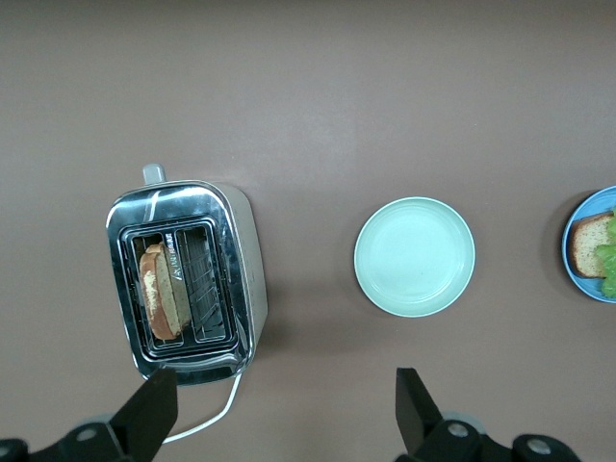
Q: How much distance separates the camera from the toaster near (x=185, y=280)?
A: 0.450 m
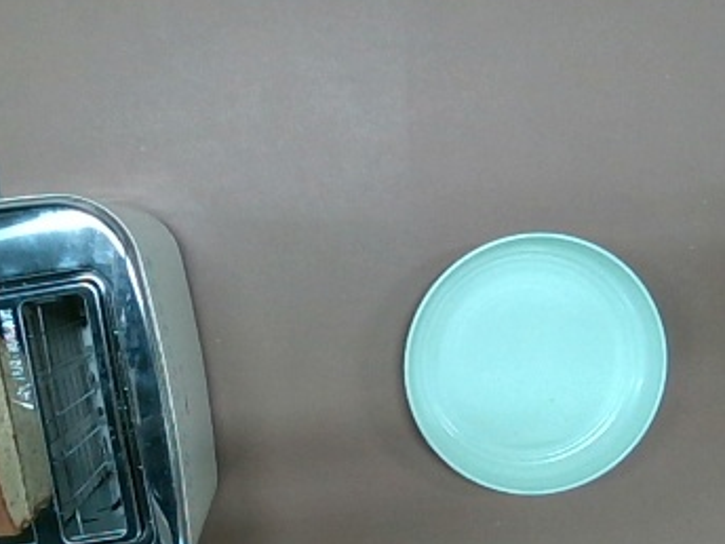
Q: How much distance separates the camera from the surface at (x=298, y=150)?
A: 0.620 m
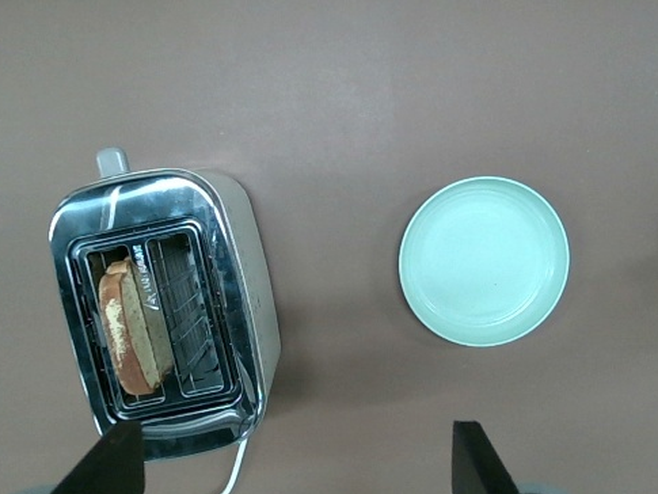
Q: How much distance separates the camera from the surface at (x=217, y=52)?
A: 0.592 m
